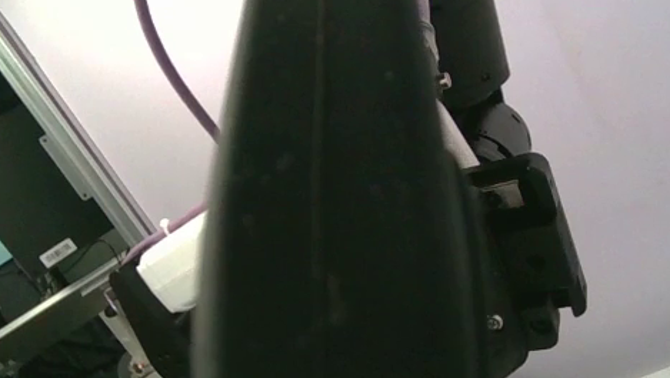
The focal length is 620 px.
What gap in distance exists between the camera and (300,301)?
0.061m

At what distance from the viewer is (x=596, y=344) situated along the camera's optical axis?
2.546 feet

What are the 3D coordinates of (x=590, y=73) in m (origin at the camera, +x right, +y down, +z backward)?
(0.280, -0.126, -0.670)

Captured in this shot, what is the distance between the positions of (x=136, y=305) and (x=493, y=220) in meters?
0.349

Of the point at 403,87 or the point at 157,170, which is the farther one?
the point at 157,170

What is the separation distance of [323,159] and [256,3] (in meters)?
0.020

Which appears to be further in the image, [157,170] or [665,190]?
[157,170]

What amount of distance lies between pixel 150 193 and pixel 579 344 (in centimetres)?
60.2

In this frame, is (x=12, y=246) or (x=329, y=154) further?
(x=12, y=246)

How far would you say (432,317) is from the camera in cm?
6.3

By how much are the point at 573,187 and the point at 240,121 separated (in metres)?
0.712

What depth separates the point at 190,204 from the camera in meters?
0.825

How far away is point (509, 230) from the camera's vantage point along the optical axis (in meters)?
0.218

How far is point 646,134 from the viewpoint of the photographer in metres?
0.680

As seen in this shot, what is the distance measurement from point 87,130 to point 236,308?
82.6 centimetres

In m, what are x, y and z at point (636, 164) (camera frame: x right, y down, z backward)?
(0.344, -0.027, -0.692)

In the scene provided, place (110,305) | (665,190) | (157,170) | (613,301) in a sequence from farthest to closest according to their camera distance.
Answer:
(110,305)
(157,170)
(613,301)
(665,190)

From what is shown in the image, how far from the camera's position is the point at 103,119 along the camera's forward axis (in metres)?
0.809

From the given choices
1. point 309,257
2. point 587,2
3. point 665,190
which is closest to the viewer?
point 309,257

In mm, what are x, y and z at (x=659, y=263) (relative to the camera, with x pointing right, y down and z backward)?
(390, 89, -723)

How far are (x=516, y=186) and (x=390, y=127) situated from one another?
15.7 centimetres

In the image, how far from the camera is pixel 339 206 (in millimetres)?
63

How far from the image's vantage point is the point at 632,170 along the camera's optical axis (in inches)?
27.39
